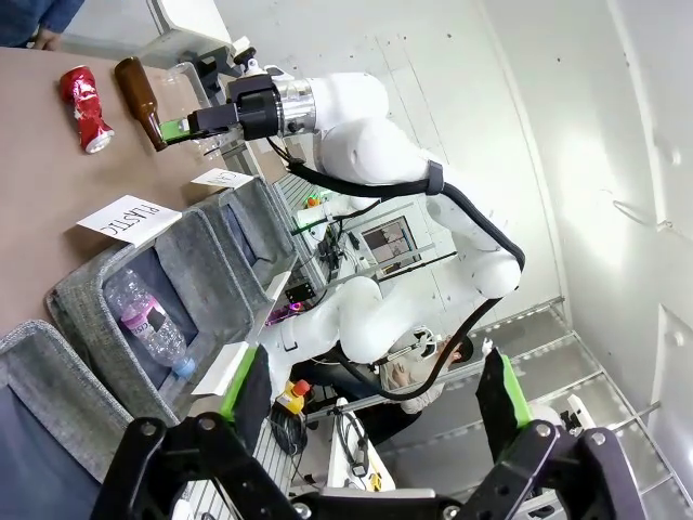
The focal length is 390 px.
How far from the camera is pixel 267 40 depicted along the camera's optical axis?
231.3 centimetres

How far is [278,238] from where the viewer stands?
973mm

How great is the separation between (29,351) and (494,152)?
2.888 metres

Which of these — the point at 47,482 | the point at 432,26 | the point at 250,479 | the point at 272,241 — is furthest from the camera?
the point at 432,26

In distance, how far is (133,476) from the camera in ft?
0.260

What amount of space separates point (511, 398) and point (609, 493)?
4.7 cm

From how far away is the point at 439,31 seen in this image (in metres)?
2.312

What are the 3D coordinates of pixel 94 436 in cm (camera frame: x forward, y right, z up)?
(31.3, -26.3, -15.8)

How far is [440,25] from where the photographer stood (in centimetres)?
229.2

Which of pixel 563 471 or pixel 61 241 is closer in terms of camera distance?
pixel 563 471

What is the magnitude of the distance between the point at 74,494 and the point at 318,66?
8.922ft

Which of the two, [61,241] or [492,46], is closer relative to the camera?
[61,241]

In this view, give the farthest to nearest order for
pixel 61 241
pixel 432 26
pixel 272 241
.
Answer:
pixel 432 26
pixel 272 241
pixel 61 241

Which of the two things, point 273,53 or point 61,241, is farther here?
point 273,53

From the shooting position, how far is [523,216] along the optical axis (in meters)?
2.804

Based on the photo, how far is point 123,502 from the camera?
71 mm

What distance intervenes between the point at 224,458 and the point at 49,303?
0.396 metres

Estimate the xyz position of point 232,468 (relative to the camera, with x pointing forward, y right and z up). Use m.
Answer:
(0.086, -0.030, -0.046)

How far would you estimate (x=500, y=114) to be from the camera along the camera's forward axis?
2.523m

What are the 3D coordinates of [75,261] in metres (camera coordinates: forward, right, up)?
(0.419, -0.363, 0.024)

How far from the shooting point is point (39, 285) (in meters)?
0.354

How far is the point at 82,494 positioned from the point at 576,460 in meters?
0.429

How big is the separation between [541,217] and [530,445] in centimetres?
311.0
